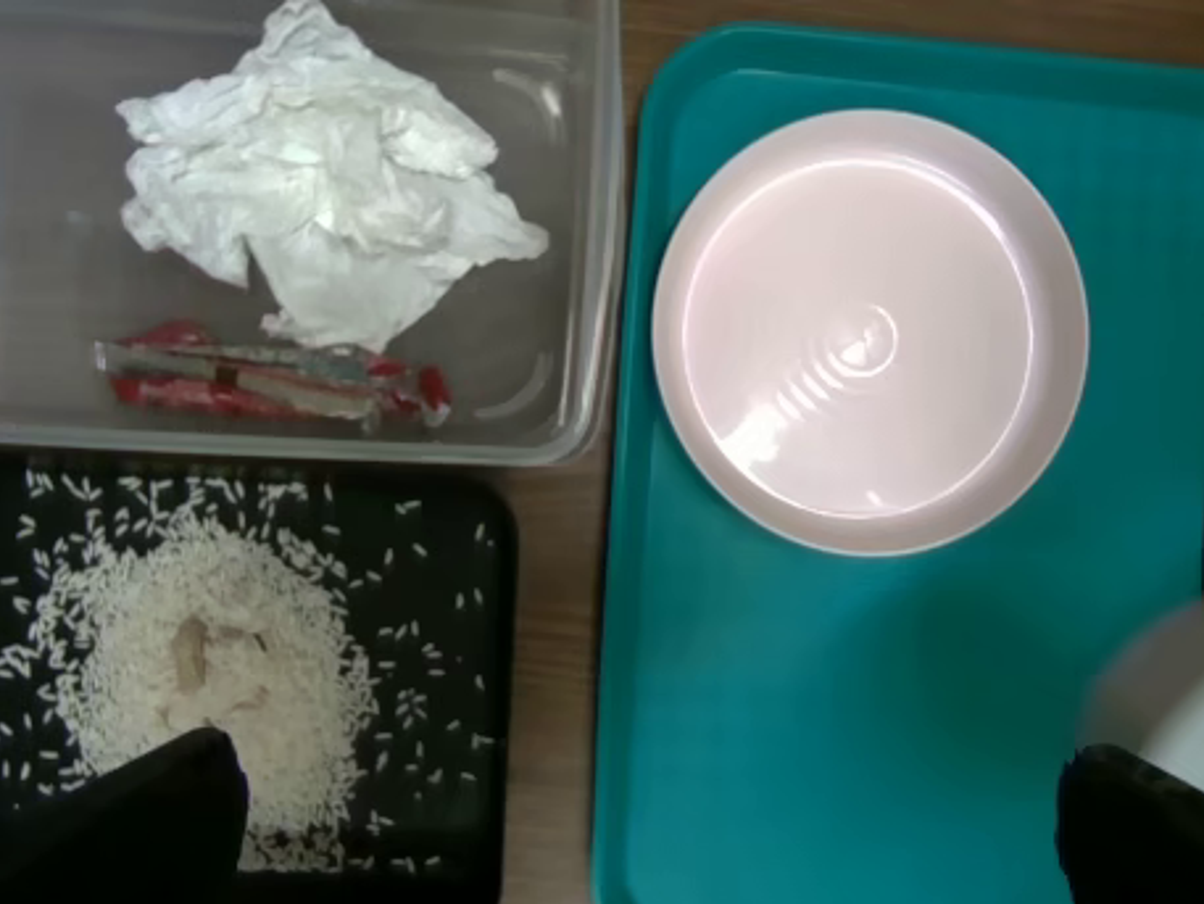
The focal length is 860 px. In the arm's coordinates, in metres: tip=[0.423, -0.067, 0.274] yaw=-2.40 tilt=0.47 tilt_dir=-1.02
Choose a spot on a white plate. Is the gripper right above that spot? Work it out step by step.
White plate: pixel (873, 299)
Going straight down, the gripper lands at: (592, 555)
Gap right in the image: about 0.122 m
Gap up in the image: about 0.114 m
Image right, in the arm's axes = (cos(yaw), sin(yaw)) = (cos(-2.40), sin(-2.40)) = (-0.737, -0.675)
Image up, in the arm's axes = (-sin(yaw), cos(yaw)) = (0.675, -0.737)
Move = gap right * image right + gap up * image up = 0.122 * (-0.737, -0.675) + 0.114 * (0.675, -0.737) = (-0.013, -0.166) m
Goal = tip + move = (0.423, -0.067) + (-0.013, -0.166) = (0.410, -0.233) m
Distance to move = sqrt((-0.013)^2 + (-0.166)^2) = 0.167 m
Lined up (within 0.02 m)? 0.167 >= 0.02, so no
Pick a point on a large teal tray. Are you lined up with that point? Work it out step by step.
Large teal tray: pixel (844, 694)
Going straight down, the gripper lands at: (592, 555)
Gap right in the image: about 0.112 m
Gap up in the image: about -0.062 m
Image right, in the arm's axes = (cos(yaw), sin(yaw)) = (cos(-2.40), sin(-2.40)) = (-0.737, -0.675)
Image up, in the arm's axes = (-sin(yaw), cos(yaw)) = (0.675, -0.737)
Move = gap right * image right + gap up * image up = 0.112 * (-0.737, -0.675) + (-0.062) * (0.675, -0.737) = (-0.124, -0.030) m
Goal = tip + move = (0.423, -0.067) + (-0.124, -0.030) = (0.299, -0.097) m
Distance to move = sqrt((-0.124)^2 + (-0.030)^2) = 0.128 m
Lined up (within 0.02 m)? 0.128 >= 0.02, so no
